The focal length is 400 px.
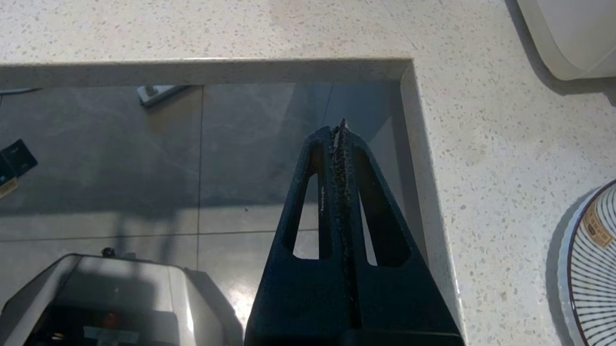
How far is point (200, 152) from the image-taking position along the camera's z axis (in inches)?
47.56

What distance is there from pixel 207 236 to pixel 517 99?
0.938 m

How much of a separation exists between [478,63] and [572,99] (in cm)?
8.5

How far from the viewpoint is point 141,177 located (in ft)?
3.828

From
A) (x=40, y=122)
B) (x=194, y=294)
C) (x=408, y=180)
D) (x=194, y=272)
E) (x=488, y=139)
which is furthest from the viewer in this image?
(x=40, y=122)

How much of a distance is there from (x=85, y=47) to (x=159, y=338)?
2.153 ft

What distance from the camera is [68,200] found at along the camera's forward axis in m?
1.127

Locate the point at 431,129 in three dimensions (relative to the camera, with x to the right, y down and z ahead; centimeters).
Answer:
(10.0, -3.6, 32.9)

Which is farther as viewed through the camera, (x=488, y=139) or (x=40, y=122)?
(x=40, y=122)

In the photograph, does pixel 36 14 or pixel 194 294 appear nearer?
pixel 36 14

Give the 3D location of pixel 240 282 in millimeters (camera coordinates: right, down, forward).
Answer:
(-184, 296, 1095)

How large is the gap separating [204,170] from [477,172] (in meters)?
0.974

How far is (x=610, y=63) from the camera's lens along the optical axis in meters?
0.305

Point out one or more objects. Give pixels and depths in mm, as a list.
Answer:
- striped bowl [610,285]: 293 mm

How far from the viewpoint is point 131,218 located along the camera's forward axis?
112.5cm

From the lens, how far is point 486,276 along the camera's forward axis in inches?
11.72

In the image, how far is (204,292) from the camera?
1.032m

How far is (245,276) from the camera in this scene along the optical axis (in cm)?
110.3
